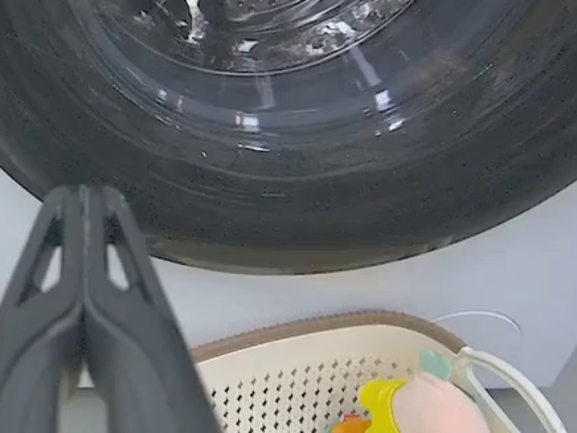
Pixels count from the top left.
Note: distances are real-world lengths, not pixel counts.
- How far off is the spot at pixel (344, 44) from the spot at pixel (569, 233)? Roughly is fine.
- 25 cm
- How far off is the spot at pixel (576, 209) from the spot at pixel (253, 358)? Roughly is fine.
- 28 cm
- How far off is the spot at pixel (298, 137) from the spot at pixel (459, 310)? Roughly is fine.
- 24 cm
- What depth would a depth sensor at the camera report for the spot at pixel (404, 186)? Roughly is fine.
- 49 cm
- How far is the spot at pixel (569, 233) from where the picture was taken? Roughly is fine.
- 60 cm
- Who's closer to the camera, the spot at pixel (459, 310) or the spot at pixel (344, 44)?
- The spot at pixel (344, 44)
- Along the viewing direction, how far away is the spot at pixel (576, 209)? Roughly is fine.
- 58 cm
